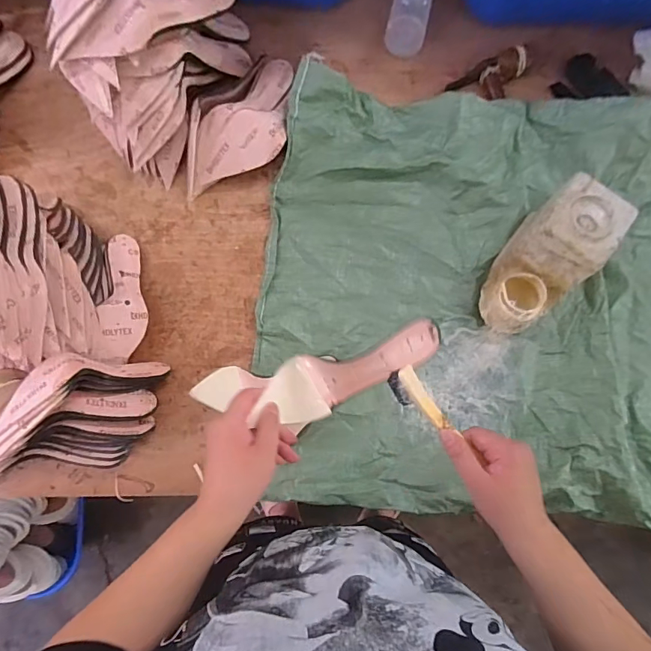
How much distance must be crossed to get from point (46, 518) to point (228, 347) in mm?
781

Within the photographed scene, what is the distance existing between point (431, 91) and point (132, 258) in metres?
0.56

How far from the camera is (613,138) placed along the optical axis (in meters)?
0.70

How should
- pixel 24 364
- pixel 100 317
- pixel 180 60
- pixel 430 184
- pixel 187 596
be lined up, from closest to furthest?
1. pixel 187 596
2. pixel 24 364
3. pixel 100 317
4. pixel 180 60
5. pixel 430 184

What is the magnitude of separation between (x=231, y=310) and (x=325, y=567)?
446 millimetres

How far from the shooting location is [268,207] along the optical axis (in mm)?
745

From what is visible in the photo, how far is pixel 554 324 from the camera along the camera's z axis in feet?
2.29

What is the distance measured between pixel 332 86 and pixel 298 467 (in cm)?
58.7

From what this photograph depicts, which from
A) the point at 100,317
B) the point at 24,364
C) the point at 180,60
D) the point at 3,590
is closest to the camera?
the point at 24,364

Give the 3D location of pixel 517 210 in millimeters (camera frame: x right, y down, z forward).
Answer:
(300, -174, 733)

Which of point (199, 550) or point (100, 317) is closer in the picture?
point (199, 550)

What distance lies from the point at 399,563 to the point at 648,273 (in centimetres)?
62.1

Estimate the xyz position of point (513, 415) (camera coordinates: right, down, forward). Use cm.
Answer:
(27.8, 13.8, 65.0)

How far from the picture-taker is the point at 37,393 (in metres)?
0.52

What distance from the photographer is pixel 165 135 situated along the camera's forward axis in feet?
2.30

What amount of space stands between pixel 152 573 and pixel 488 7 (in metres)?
0.94

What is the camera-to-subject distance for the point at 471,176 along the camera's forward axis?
721 millimetres

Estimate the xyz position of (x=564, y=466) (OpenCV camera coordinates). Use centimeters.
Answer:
(33.8, 20.4, 61.2)

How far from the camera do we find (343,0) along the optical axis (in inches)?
31.59

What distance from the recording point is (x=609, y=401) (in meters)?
0.64

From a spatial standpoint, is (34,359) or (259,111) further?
(259,111)

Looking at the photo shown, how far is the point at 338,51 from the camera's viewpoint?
81.0cm

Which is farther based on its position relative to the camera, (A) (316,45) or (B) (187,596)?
(A) (316,45)
